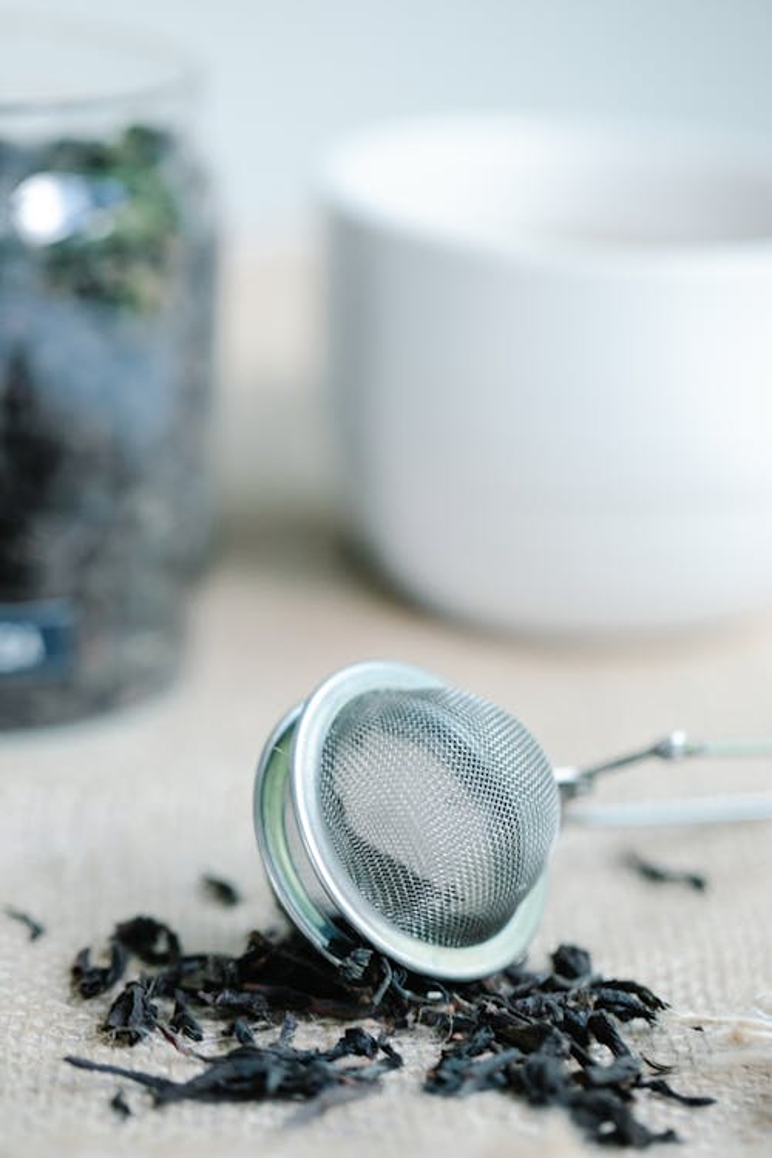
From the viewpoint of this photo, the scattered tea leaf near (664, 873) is 18 in away.
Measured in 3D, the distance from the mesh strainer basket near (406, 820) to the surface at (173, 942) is 2 in.
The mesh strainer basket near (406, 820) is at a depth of 16 in.
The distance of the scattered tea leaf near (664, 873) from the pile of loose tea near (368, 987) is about 3 in.
